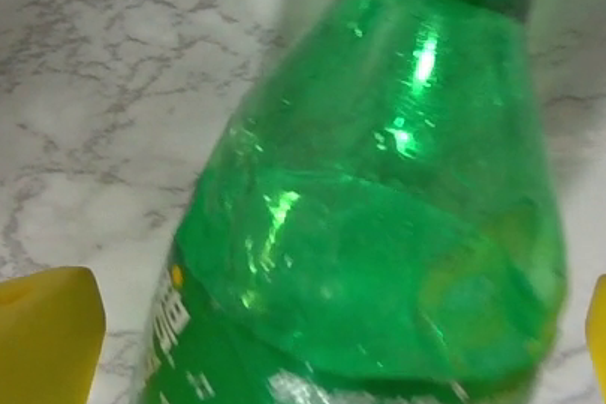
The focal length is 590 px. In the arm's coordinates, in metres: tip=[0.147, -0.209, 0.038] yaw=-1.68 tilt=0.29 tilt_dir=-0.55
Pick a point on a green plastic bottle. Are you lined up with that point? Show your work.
Green plastic bottle: pixel (373, 256)
Going straight down, the gripper lands at: (345, 301)
Gap right in the picture: about 0.001 m
Gap up in the picture: about 0.021 m
Picture right, in the arm's axes = (cos(yaw), sin(yaw)) = (cos(-1.68), sin(-1.68)) = (-0.109, -0.994)
Picture up, in the arm's axes = (-sin(yaw), cos(yaw)) = (0.994, -0.109)
Move = gap right * picture right + gap up * picture up = 0.001 * (-0.109, -0.994) + 0.021 * (0.994, -0.109) = (0.021, -0.003) m
New position = tip + move = (0.147, -0.209) + (0.021, -0.003) = (0.168, -0.212) m
Length of the move = sqrt(0.021^2 + (-0.003)^2) = 0.021 m
Lined up (within 0.02 m)? 0.021 >= 0.02, so no
